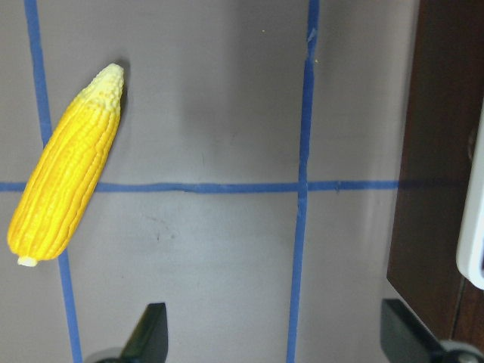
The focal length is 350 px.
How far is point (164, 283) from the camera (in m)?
0.348
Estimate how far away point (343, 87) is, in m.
0.308
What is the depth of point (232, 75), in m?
0.296
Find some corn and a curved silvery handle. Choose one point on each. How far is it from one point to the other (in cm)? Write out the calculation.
Corn: pixel (61, 184), depth ≈ 27.8 cm
Curved silvery handle: pixel (471, 238), depth ≈ 23.2 cm
Gap across the image ≈ 29.8 cm
Depth gap = 27.8 - 23.2 = 4.6 cm
Distance = √(gap across the image² + depth gap²) = √(29.8² + 4.6²) = 30.2 cm
